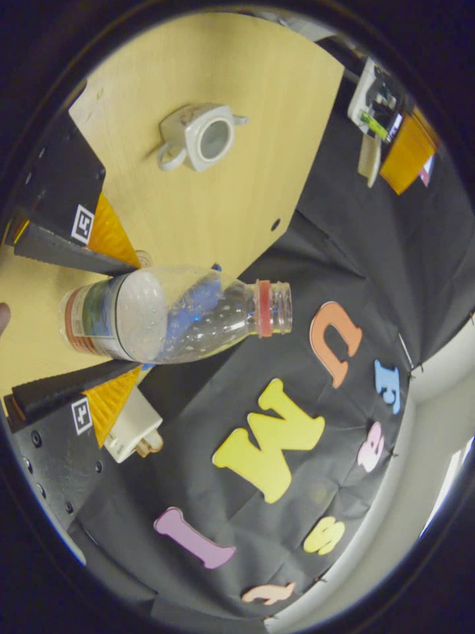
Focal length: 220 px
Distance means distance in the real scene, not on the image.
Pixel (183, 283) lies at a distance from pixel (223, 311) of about 0.027 metres.
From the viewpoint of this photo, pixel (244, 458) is 0.580 metres away.
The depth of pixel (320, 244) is 1.061 metres.
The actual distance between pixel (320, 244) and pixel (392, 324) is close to 0.784 metres.
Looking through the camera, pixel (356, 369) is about 0.872 metres away.
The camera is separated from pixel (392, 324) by 1.053 metres.
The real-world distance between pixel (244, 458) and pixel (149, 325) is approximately 0.664 metres.
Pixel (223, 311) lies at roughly 0.105 metres from the camera.
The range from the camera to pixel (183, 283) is 0.105 metres.
